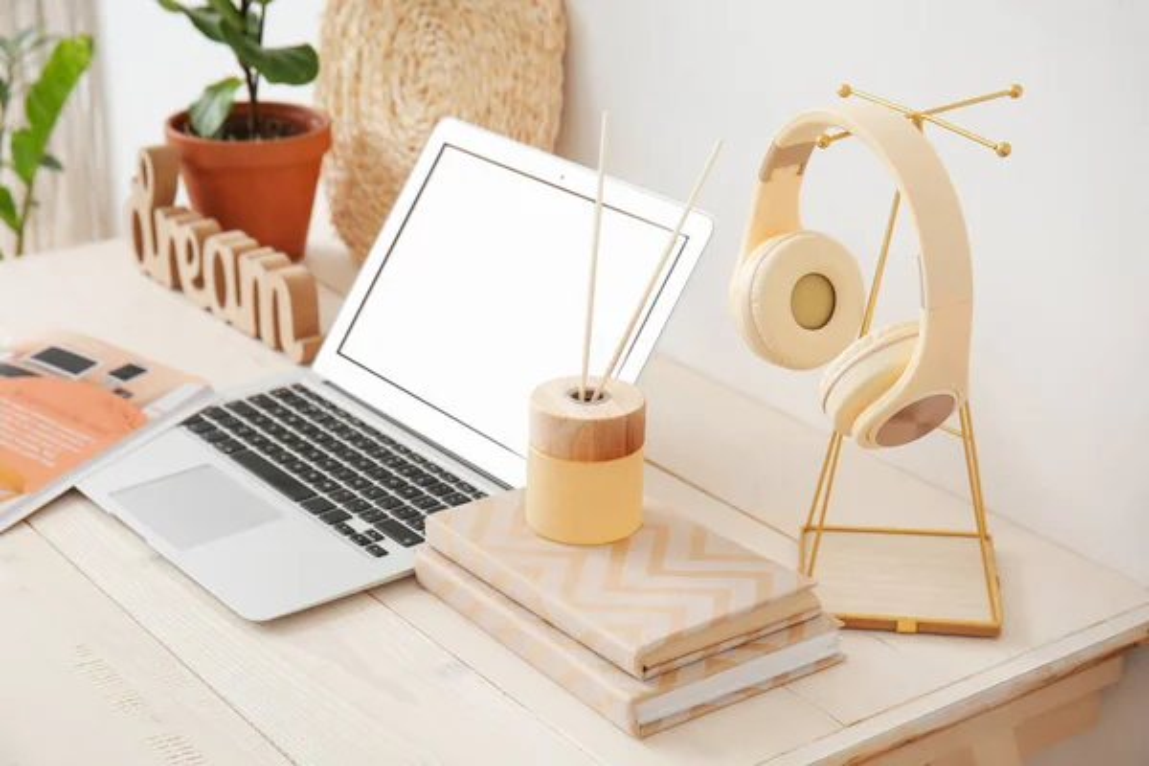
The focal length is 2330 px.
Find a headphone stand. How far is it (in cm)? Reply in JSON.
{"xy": [918, 552], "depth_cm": 134.5}
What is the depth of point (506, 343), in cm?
144.5
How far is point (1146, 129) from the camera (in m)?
1.27
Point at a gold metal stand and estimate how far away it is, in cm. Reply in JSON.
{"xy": [962, 429], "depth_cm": 131.2}
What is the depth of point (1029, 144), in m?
1.33
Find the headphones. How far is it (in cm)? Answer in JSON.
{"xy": [830, 286], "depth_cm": 124.1}
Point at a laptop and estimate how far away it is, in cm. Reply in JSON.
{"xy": [408, 378], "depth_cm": 149.2}
